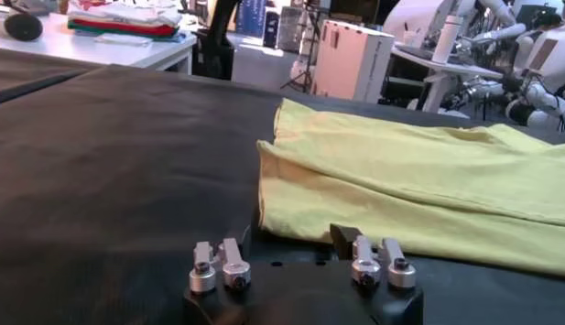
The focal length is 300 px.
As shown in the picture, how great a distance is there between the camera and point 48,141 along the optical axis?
30.6cm

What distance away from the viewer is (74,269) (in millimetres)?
183

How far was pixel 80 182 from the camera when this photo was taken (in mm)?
257

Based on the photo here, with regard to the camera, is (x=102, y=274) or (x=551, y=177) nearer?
(x=102, y=274)

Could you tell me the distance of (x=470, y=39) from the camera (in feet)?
7.81

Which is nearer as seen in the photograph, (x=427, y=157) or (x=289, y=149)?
(x=289, y=149)

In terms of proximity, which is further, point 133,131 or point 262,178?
point 133,131

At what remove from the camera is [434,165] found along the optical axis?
37.8 centimetres

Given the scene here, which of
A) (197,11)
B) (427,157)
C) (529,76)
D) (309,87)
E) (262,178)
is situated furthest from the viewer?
(197,11)

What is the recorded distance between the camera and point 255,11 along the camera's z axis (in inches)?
269.61

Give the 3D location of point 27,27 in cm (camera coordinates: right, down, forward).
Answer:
(-55.9, -29.6, 64.8)

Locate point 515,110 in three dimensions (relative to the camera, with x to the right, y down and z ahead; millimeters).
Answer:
(1469, -329, 1889)

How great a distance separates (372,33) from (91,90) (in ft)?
3.39

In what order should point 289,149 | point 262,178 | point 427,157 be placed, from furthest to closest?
point 427,157 → point 289,149 → point 262,178

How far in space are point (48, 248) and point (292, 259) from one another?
16.5cm

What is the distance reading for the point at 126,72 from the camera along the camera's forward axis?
55.1 cm

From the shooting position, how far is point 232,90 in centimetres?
55.2

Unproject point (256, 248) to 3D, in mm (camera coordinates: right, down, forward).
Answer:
(-20, 66, 232)

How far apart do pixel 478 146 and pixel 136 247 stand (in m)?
0.50

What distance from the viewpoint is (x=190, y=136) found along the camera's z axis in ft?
1.20

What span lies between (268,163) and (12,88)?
383mm

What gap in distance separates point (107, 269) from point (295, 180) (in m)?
0.17

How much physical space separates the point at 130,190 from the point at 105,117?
170mm
